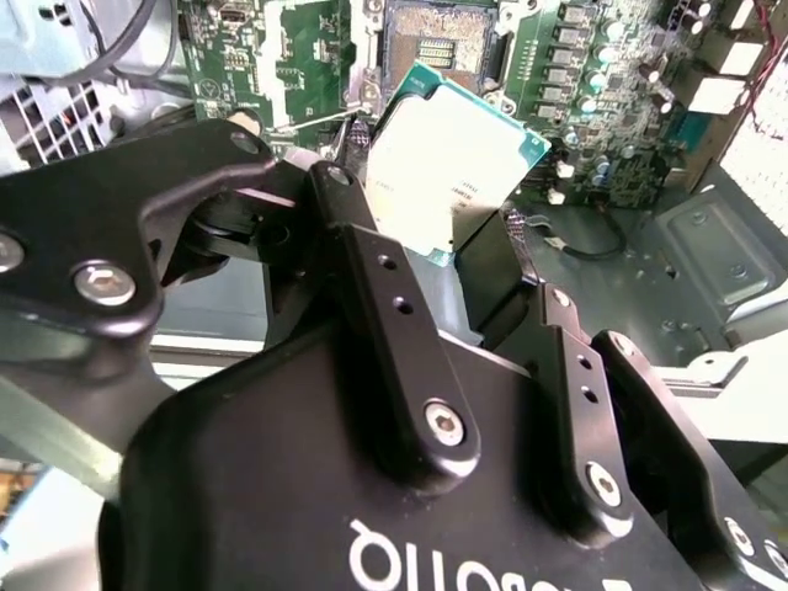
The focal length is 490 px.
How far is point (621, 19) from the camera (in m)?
0.256
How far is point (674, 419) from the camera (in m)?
0.106
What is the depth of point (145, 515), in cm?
5.3
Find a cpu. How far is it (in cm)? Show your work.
Location: (450, 164)
Edge pixels: (375, 130), (499, 207)
Size in the image = √((499 - 375)² + (207 - 130)²) = 146 px
Real size ≈ 4.5 cm
Distance from the camera = focal length × real size / size in the image = 490 × 4.5 / 146 = 15.1 cm
